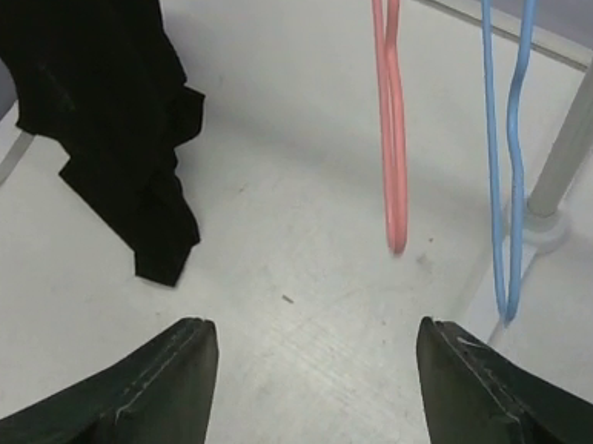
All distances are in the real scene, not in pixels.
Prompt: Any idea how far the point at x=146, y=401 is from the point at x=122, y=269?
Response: That's roughly 52.5 cm.

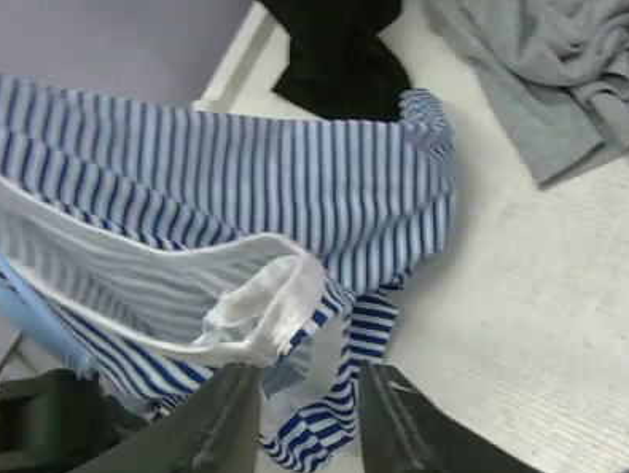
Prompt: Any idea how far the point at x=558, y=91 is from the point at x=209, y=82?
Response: That's roughly 45.3 cm.

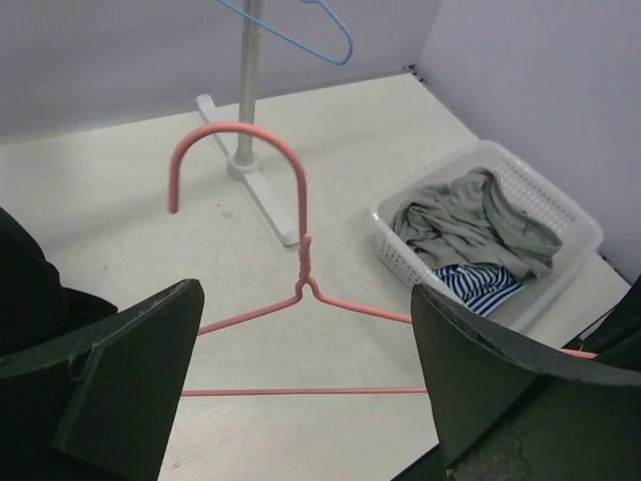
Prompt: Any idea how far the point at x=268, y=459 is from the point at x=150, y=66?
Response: That's roughly 65.8 cm.

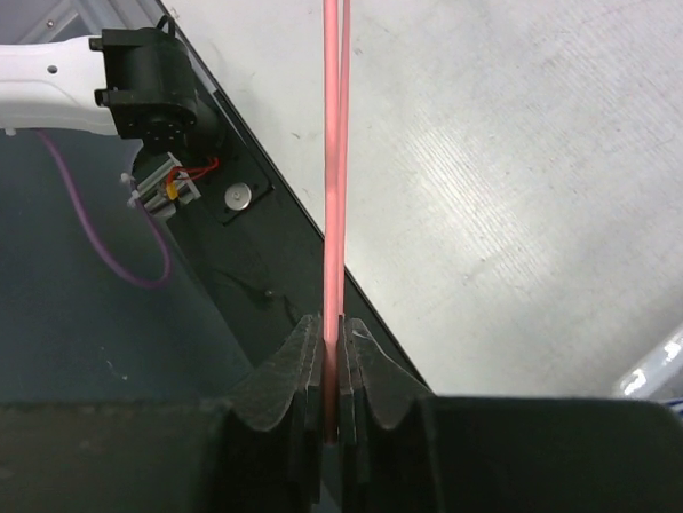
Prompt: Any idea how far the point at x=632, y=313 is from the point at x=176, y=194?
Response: That's roughly 45.0 cm.

